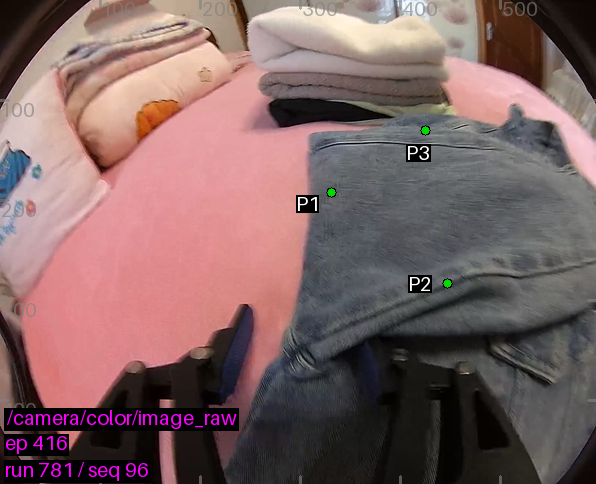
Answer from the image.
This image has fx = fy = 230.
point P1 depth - 14.3 centimeters
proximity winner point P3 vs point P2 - point P2
